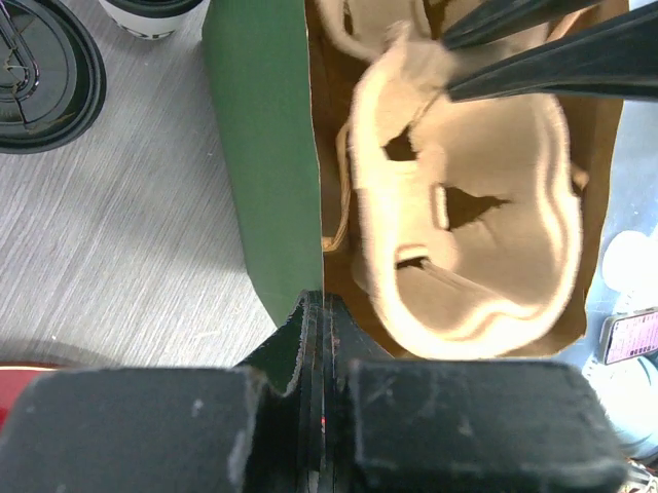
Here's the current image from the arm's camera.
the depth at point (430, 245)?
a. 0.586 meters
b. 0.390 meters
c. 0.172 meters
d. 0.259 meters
c. 0.172 meters
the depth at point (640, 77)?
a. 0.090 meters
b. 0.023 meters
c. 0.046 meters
a. 0.090 meters
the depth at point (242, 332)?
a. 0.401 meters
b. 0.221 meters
a. 0.401 meters
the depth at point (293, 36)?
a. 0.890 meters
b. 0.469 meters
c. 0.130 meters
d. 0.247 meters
c. 0.130 meters
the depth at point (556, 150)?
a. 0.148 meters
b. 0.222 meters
a. 0.148 meters
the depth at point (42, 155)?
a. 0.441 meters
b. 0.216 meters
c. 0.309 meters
c. 0.309 meters
